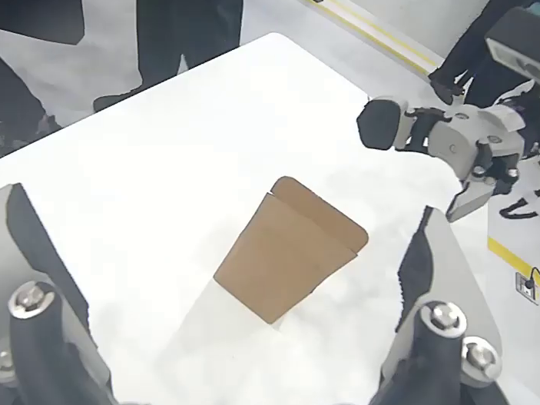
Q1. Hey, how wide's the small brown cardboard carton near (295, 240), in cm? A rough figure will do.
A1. 8 cm

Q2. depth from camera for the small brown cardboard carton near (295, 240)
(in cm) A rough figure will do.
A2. 30 cm

